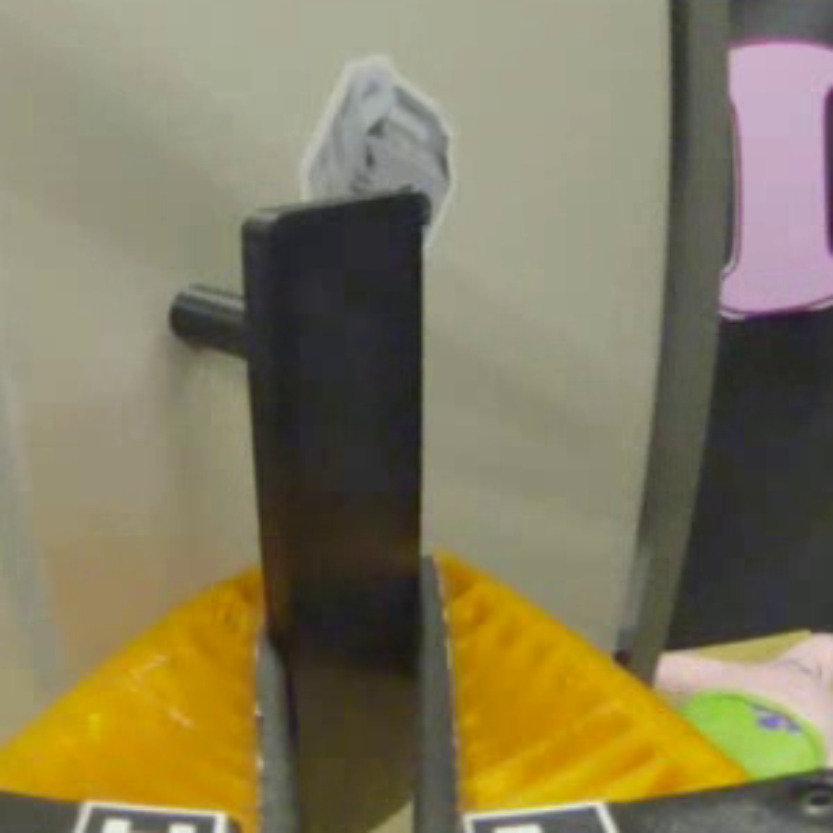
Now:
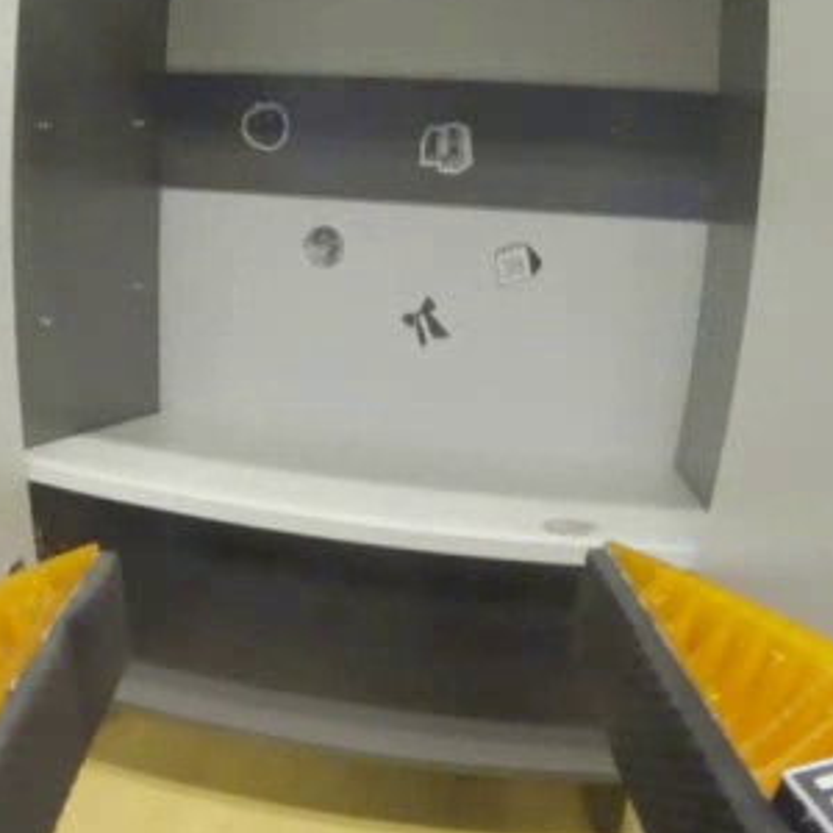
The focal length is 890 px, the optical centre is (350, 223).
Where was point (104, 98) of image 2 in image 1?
out of view
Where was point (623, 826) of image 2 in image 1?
out of view
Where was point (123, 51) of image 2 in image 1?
out of view
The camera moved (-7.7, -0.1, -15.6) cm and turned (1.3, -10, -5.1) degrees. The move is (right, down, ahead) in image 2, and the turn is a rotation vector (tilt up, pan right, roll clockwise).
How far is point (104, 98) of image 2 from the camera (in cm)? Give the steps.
Same point in image 1: out of view, so can't triangulate
Estimated depth ≈ 73.5 cm
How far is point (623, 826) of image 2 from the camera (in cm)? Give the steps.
Same point in image 1: out of view, so can't triangulate
Estimated depth ≈ 60.4 cm
